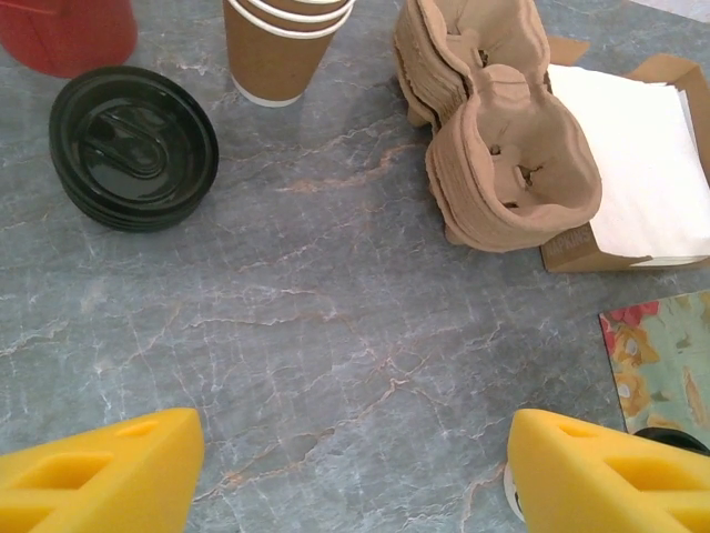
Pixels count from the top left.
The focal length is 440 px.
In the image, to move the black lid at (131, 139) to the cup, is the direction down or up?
up
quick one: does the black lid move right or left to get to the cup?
right
